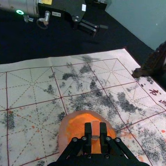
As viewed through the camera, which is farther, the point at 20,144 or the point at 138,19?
the point at 138,19

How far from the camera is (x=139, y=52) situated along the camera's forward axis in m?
0.439

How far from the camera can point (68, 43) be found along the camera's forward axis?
1.390 ft

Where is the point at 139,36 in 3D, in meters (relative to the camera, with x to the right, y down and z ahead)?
(0.216, -0.179, 0.511)

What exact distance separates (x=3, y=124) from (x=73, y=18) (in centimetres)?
23.1

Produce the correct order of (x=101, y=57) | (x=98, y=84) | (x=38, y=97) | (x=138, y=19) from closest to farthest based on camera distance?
(x=38, y=97) → (x=98, y=84) → (x=101, y=57) → (x=138, y=19)

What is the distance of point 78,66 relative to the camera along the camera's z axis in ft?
1.169

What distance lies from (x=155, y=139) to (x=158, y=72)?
7.74 inches

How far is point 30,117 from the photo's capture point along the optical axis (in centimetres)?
24.3

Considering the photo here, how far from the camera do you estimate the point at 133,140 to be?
0.750 ft

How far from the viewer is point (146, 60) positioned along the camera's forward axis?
1.063 ft

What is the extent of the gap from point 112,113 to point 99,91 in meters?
0.060

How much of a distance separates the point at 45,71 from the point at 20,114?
0.121 meters

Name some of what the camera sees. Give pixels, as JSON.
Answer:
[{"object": "small block", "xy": [96, 129]}]

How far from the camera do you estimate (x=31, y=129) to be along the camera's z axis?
0.228 metres

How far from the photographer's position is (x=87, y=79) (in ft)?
1.066

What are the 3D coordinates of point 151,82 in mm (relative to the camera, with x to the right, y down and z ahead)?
(177, -1, 344)

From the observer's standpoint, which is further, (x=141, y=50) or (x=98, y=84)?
(x=141, y=50)
